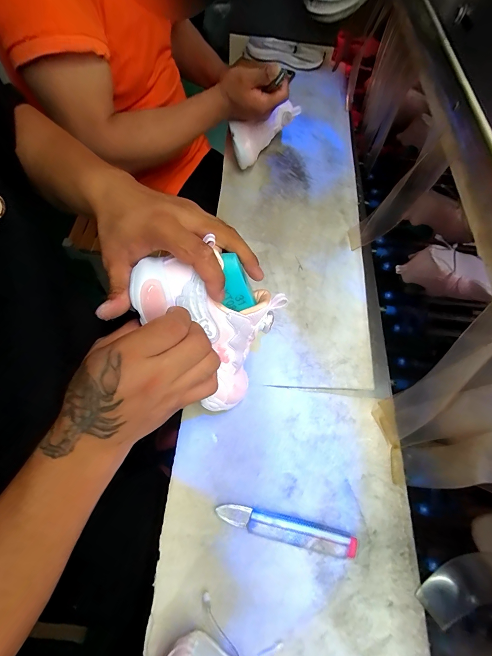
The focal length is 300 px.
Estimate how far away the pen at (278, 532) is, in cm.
35.2
